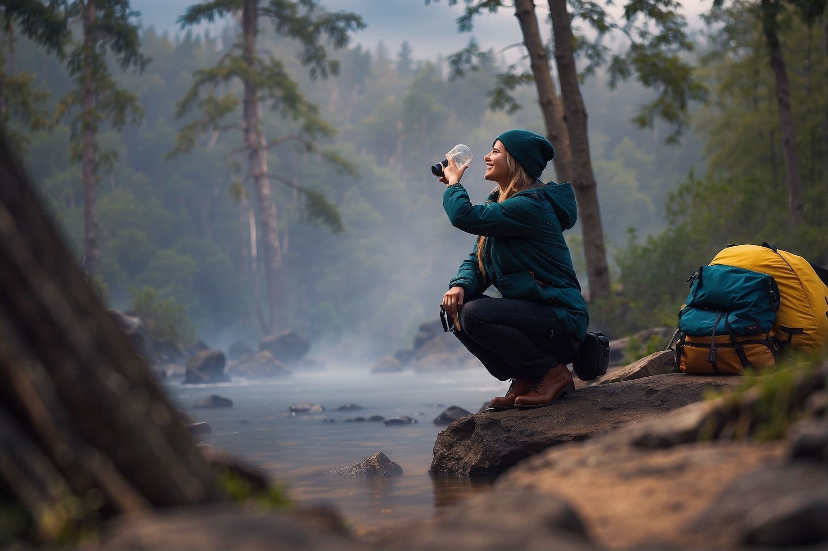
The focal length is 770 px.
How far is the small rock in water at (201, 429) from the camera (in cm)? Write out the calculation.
Opposite edges: (189, 428), (211, 428)
Real size ≈ 20.0 cm
Apparent size = 211 - 189 = 22 px
Distance = focal length * real size / apparent size = 770 * 20.0 / 22 = 700.0 cm
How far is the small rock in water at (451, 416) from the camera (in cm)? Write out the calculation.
Opposite edges: (433, 423), (464, 408)
Real size ≈ 32.0 cm
Apparent size = sqrt((464 - 433)^2 + (423 - 408)^2) = 34 px
Distance = focal length * real size / apparent size = 770 * 32.0 / 34 = 724.7 cm
